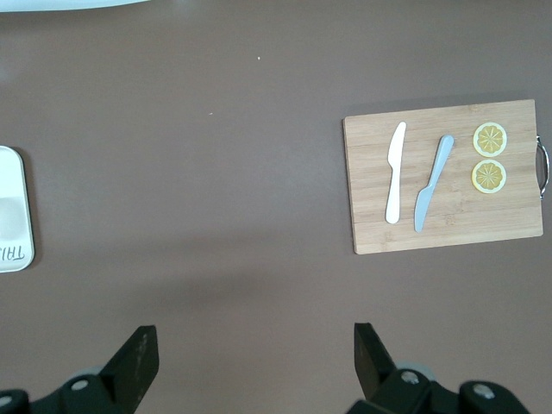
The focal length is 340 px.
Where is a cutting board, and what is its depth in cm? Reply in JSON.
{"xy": [464, 216], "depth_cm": 57.2}
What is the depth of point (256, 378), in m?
0.594
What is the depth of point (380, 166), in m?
0.567
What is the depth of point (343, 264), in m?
0.587
